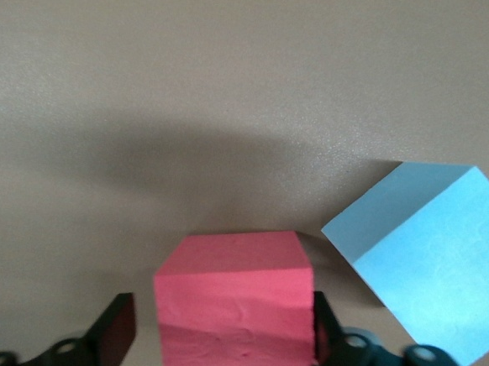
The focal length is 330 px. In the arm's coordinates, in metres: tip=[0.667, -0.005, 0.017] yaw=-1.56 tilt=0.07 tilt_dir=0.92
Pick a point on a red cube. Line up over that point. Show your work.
Red cube: at (235, 299)
Spot straight below the gripper: (220, 300)
Offset right in the picture ≈ 0.010 m
Offset up in the picture ≈ 0.019 m
Picture right, in the arm's axes = (cos(yaw), sin(yaw)) = (cos(-1.56), sin(-1.56)) = (0.011, -1.000)
Picture up, in the arm's axes = (-sin(yaw), cos(yaw)) = (1.000, 0.011)
Move = offset right × picture right + offset up × picture up = 0.010 × (0.011, -1.000) + 0.019 × (1.000, 0.011) = (0.019, -0.010) m
Goal = tip + move = (0.667, -0.005) + (0.019, -0.010) = (0.686, -0.015) m
Distance to move = √(0.019² + (-0.010)²) = 0.021 m
Lined up before the move (within 0.02 m)? 0.021 ≥ 0.02, so no
